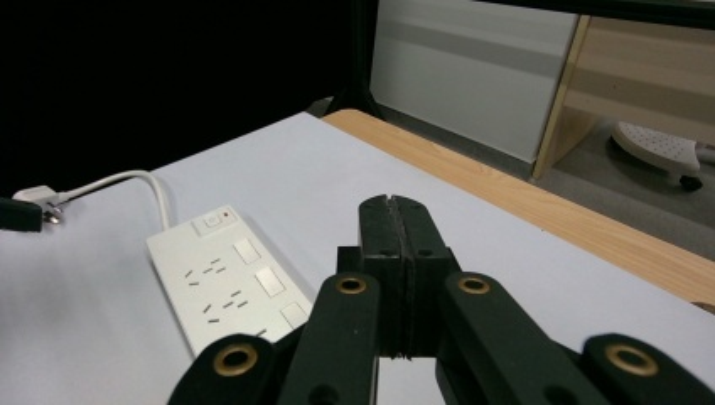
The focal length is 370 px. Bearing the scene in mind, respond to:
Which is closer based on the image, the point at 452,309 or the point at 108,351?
the point at 452,309

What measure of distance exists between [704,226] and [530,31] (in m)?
0.880

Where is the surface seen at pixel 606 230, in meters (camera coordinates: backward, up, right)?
(-0.393, -0.030, 0.269)

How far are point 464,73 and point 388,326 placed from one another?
60.01 inches

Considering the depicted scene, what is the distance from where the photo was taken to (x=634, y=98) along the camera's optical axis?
1.125m

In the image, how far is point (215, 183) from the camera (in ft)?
1.478

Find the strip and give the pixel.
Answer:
(233, 282)

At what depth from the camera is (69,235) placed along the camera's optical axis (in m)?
0.382

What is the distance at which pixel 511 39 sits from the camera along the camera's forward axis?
1268 mm

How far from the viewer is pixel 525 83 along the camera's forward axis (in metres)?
1.308

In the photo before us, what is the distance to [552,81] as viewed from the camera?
1.242m

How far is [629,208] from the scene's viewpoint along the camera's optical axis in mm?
1314

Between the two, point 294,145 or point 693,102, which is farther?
point 693,102

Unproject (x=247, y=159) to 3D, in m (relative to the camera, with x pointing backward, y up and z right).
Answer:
(-0.494, 0.058, -0.148)

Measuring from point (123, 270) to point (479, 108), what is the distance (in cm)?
140.8

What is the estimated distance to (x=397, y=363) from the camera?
10.36 inches

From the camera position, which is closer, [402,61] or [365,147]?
[365,147]
